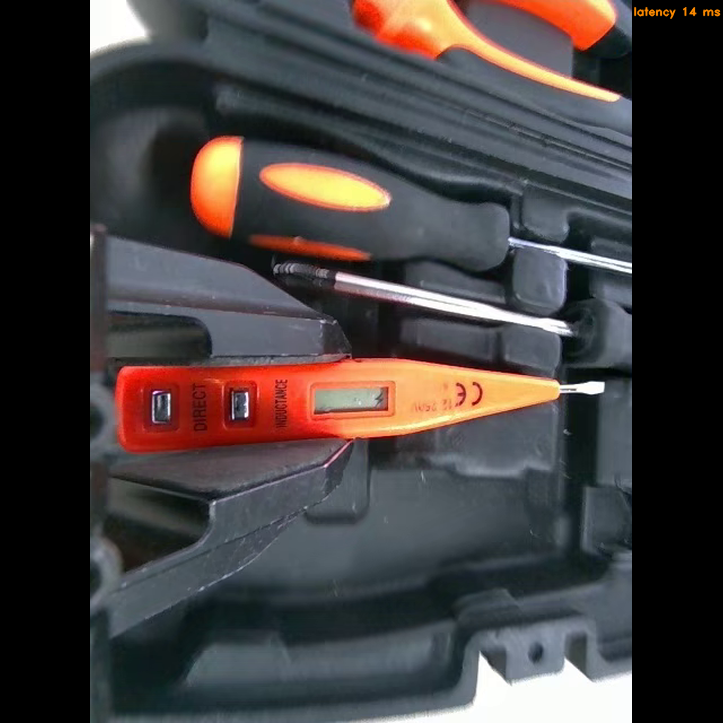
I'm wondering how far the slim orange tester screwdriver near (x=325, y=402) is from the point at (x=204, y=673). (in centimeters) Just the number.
6.3
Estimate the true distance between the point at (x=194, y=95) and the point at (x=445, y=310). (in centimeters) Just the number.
8.0
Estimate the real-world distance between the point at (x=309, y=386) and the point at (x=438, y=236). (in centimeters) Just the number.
5.5
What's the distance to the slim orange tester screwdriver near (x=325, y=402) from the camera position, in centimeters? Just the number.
9.0
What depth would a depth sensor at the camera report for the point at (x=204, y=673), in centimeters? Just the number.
9.2
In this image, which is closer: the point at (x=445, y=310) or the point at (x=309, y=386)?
point at (x=309, y=386)
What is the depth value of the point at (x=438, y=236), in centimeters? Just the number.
11.6
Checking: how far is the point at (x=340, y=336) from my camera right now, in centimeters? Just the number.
9.1
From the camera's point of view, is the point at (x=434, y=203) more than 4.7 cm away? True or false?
True.
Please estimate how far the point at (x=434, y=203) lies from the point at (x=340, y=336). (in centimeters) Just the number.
4.9
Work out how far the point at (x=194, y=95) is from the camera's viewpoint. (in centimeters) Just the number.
10.0
